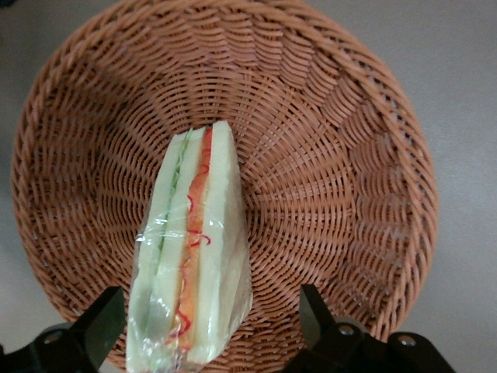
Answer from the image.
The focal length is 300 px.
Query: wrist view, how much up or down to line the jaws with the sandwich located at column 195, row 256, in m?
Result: up: 0.018 m
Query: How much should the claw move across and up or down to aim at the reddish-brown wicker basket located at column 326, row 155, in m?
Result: right: 0.068 m, up: 0.067 m
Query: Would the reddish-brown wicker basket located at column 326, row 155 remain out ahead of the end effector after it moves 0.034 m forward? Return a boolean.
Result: true
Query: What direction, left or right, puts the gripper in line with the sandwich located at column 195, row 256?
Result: left
